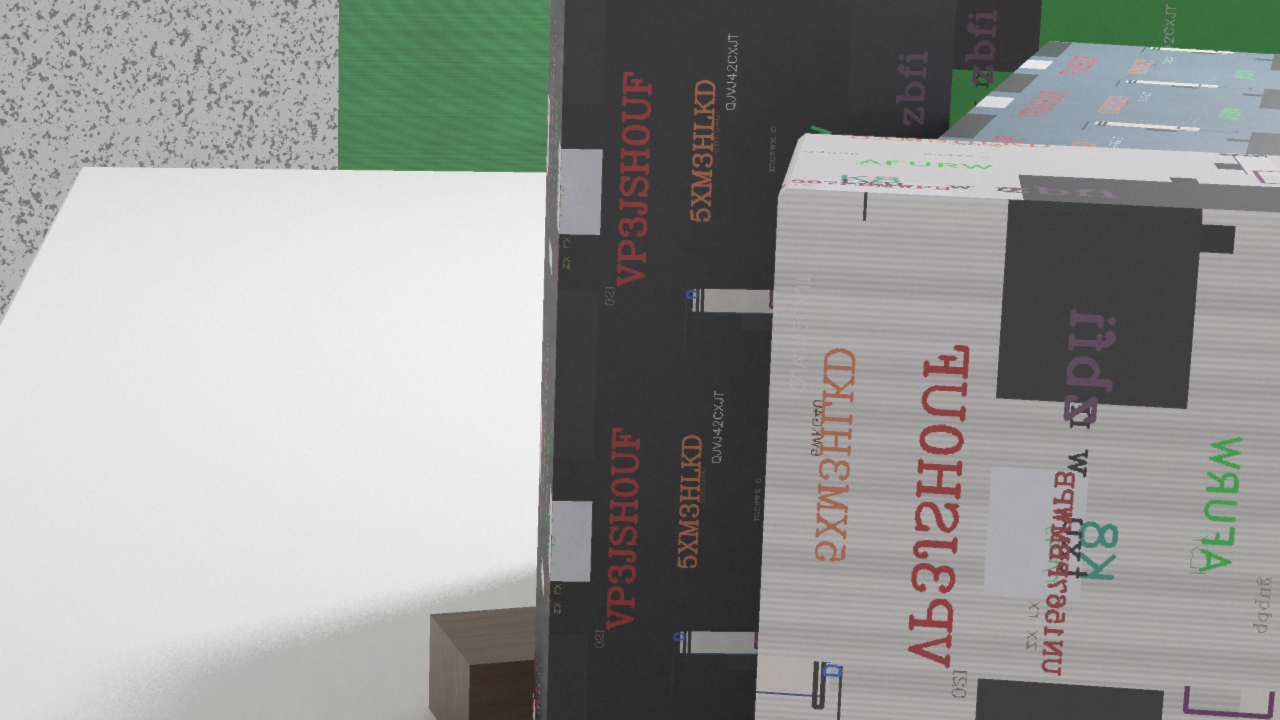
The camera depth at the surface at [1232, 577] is 26.3cm.
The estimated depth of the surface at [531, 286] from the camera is 105.8cm.
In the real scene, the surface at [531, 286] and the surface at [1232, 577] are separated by 80.2cm, point to point.
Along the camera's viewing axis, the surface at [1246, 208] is 25.7cm out.
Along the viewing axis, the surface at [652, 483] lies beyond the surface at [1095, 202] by 21.6cm.
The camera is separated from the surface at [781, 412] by 26.5cm.
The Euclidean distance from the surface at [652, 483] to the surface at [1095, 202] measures 22.3cm.
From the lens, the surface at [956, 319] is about 26.1cm away.
